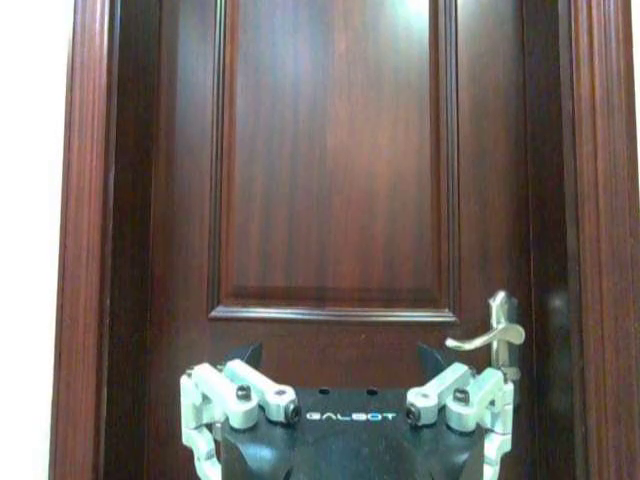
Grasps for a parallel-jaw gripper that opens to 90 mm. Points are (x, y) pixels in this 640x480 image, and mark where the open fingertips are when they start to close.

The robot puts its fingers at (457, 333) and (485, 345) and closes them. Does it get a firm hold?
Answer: No

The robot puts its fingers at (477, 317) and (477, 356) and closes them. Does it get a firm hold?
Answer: Yes

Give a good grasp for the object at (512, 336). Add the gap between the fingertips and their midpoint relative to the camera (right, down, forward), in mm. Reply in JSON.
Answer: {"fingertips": [[478, 320], [481, 350]], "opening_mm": 36, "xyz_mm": [243, 111, 515]}

